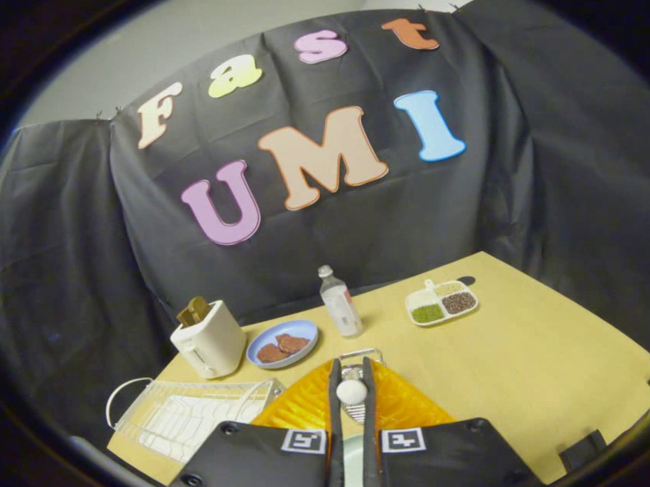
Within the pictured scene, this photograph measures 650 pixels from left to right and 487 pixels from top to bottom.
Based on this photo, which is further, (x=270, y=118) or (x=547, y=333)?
(x=270, y=118)

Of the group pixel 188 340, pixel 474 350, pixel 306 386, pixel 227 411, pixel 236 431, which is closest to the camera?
pixel 236 431

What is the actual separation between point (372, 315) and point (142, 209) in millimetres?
1087

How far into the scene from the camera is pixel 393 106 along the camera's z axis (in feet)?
2.448

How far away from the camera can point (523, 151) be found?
679 millimetres

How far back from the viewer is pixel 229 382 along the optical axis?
0.525 metres

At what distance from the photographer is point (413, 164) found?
2.542 ft

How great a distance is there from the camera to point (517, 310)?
37.3 centimetres

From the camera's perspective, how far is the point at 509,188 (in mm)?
722

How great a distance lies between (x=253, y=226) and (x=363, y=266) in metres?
0.428

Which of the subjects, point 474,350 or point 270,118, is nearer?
point 474,350

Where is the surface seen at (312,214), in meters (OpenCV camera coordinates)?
(-0.045, -0.115, 0.857)

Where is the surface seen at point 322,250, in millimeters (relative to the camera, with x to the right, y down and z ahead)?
(-10, 27, 879)

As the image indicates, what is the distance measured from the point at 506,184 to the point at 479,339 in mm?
695

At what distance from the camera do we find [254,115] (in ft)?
2.662

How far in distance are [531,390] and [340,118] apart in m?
0.970

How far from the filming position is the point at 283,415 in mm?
79

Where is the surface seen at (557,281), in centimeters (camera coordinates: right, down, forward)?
(91.8, 15.0, 67.6)

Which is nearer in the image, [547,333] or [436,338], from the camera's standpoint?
[547,333]

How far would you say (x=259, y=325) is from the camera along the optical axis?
2.613 ft

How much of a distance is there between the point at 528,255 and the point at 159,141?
1642 mm

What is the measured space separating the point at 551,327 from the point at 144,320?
1413 mm

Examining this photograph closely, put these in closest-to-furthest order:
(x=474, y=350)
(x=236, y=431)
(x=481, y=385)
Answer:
(x=236, y=431), (x=481, y=385), (x=474, y=350)
